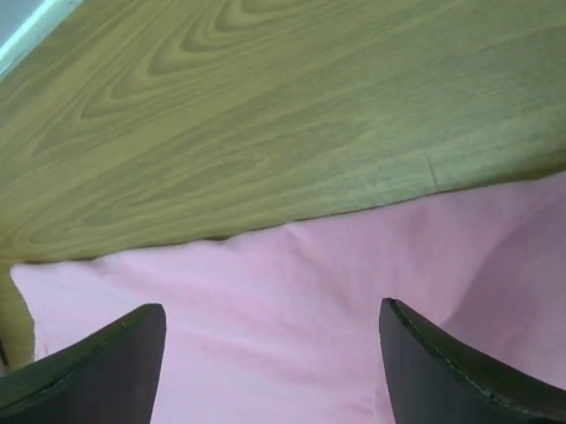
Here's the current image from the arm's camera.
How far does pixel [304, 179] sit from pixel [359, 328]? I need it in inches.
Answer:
3.0
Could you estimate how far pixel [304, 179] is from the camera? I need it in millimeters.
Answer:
243
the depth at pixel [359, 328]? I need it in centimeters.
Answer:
22.9
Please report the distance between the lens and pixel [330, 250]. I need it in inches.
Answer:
9.2
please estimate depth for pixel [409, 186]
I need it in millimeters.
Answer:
208
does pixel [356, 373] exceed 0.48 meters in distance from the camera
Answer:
no
